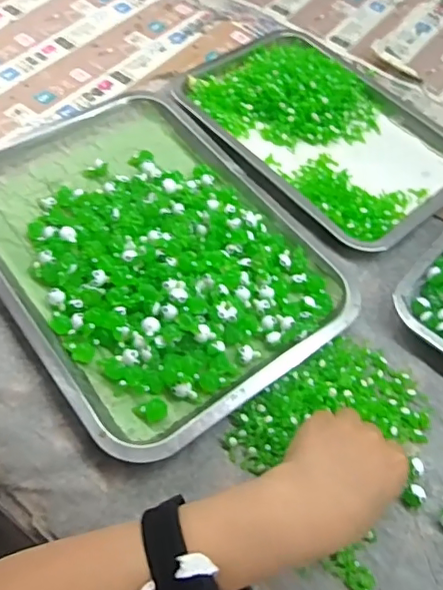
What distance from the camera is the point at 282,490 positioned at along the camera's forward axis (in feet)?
1.080

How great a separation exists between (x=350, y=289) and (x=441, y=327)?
82mm

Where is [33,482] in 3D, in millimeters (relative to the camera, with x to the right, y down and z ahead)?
(-135, 135, 406)

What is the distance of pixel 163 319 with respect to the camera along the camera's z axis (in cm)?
46.4

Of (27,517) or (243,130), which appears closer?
(27,517)

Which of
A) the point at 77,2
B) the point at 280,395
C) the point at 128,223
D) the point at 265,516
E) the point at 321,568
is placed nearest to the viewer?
the point at 265,516

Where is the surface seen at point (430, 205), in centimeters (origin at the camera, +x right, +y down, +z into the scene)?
(21.4, -9.3, 57.7)

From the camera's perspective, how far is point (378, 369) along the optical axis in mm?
474

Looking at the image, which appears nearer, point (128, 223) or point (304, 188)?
point (128, 223)

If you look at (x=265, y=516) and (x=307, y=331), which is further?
(x=307, y=331)

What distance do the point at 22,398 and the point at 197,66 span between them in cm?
44.6

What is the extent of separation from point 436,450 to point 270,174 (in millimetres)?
295

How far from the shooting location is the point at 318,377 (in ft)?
1.507

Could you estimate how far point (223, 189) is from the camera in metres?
0.557

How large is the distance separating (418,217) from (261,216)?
0.535 feet

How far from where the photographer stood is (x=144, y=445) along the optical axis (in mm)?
418

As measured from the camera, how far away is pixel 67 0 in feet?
2.337

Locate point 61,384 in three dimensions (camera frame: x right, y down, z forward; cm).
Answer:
(-12.1, 6.7, 42.3)

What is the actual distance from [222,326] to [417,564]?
22.2cm

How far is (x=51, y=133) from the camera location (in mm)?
567

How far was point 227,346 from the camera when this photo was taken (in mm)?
470

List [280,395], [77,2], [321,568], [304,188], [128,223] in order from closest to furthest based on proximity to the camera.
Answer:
1. [321,568]
2. [280,395]
3. [128,223]
4. [304,188]
5. [77,2]

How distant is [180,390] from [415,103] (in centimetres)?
45.8
